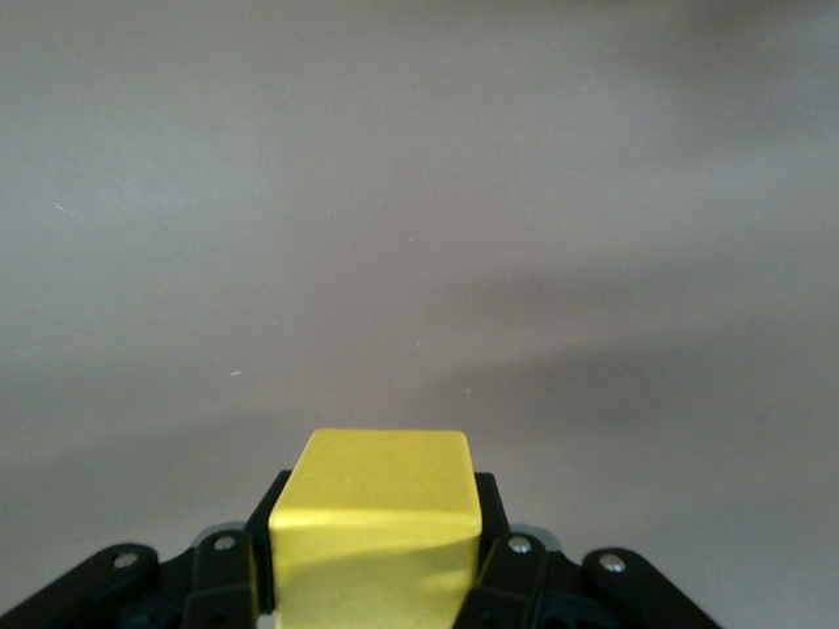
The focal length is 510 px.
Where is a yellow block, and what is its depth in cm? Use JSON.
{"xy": [374, 523], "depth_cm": 12.2}
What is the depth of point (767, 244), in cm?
33.5
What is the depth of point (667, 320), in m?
0.341
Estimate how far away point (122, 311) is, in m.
0.317
